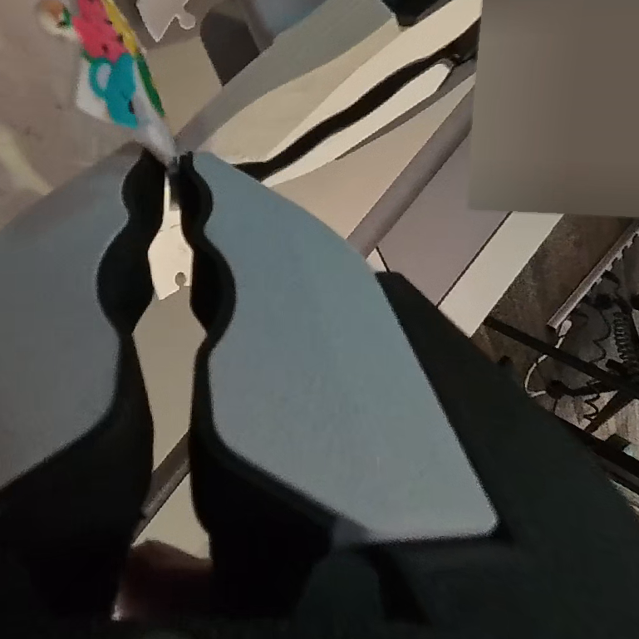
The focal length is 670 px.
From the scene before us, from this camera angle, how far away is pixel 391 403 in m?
0.08

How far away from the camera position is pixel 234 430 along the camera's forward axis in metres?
0.07

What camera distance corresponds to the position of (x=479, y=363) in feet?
0.29

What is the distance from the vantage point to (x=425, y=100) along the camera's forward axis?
0.21m

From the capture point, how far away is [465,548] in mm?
71

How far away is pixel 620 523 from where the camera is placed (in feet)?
0.25

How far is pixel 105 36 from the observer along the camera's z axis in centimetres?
10.7

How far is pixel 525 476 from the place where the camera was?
0.254 ft
